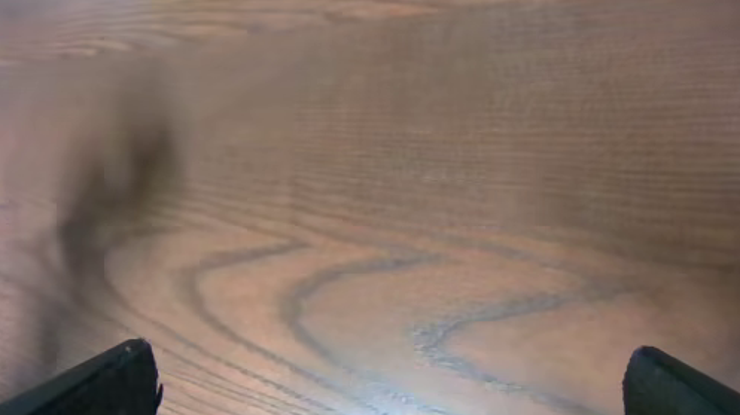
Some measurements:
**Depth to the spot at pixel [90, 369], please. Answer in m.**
0.083 metres

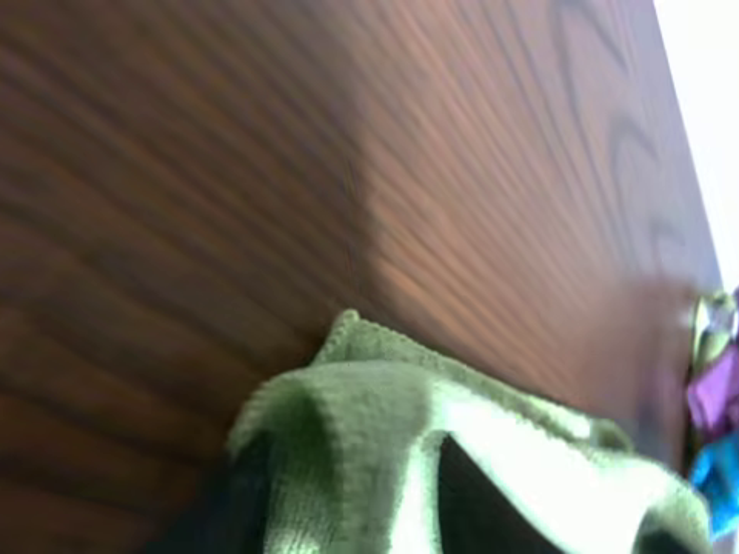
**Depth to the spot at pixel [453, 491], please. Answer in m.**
0.074 metres

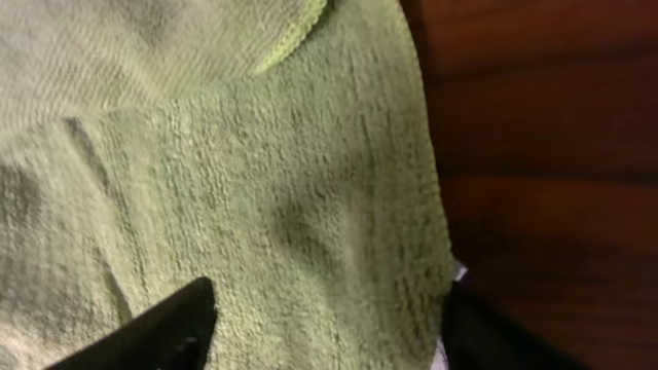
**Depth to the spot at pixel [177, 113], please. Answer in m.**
0.126 metres

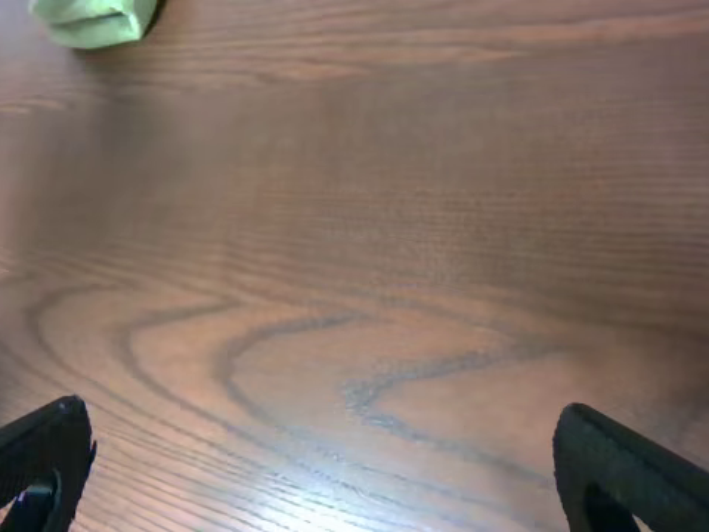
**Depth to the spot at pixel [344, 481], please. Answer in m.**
0.253 metres

